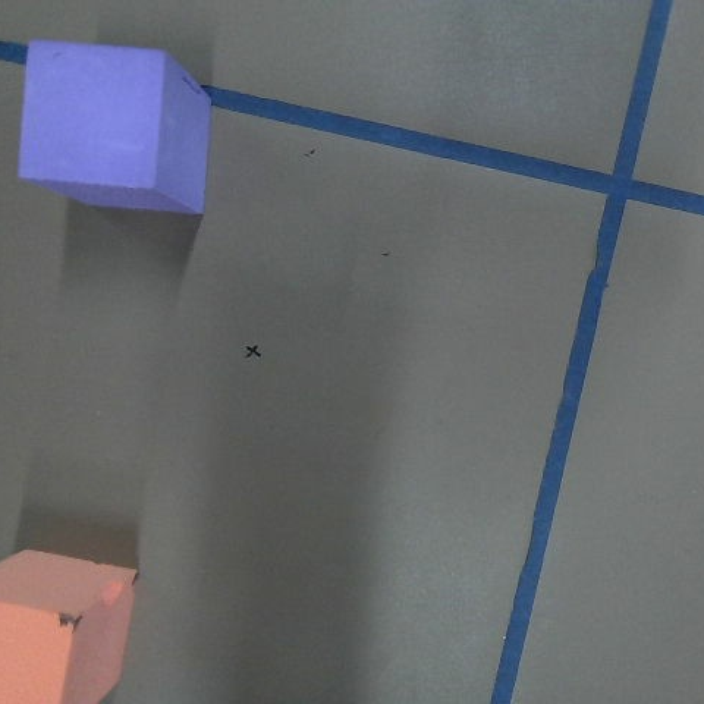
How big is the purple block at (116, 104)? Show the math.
Actual size ≈ 7.4 cm
Edges: (109, 205), (121, 47)
Apparent size = √((121 - 109)² + (205 - 47)²) = 158 px
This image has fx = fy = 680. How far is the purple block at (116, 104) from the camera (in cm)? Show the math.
Distance from the camera = focal length · actual size / apparent size = 680 · 7.4 / 158 = 31.8 cm
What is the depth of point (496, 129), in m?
0.351
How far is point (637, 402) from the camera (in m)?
0.353
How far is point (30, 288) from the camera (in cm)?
35.1
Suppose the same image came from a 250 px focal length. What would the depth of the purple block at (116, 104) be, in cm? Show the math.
Distance from the camera = focal length · actual size / apparent size = 250 · 7.4 / 158 = 11.7 cm
